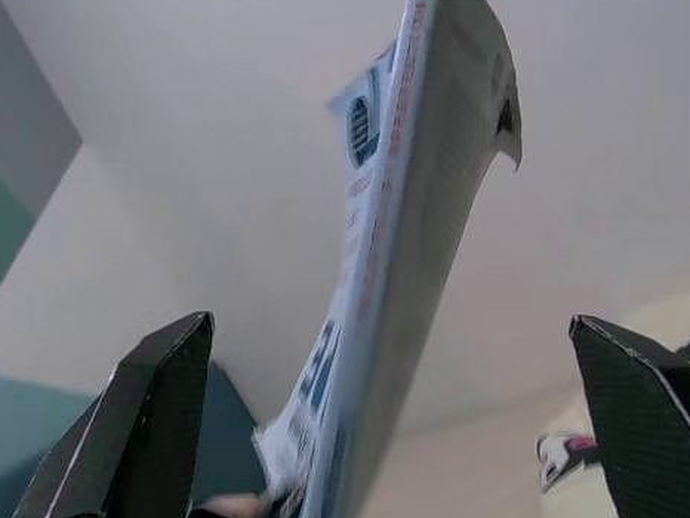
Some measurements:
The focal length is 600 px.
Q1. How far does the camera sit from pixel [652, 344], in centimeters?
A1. 9.7 cm

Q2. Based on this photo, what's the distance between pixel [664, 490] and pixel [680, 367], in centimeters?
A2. 1.7 cm

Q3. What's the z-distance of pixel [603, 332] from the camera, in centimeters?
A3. 10.2 cm

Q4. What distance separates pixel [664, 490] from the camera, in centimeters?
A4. 8.2 cm

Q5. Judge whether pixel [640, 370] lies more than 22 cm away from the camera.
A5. no

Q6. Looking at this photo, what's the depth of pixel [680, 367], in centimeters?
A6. 8.5 cm

